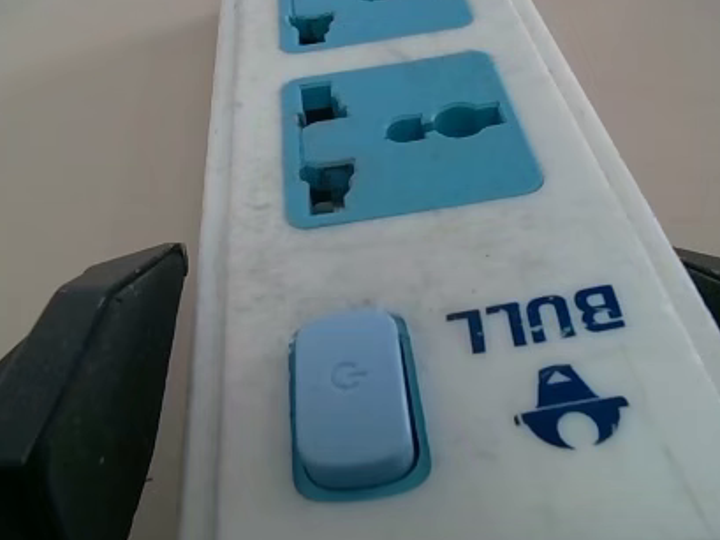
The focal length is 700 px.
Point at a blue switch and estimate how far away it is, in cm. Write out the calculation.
Position in the image: (352, 400)
Opposite edges: (342, 314), (358, 489)
Apparent size = sqrt((358 - 342)**2 + (489 - 314)**2) = 176 px
Real size ~ 1.8 cm
Distance = focal length * real size / apparent size = 700 * 1.8 / 176 = 7.2 cm
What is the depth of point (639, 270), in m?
0.077
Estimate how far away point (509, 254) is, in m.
0.081
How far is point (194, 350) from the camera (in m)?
0.077
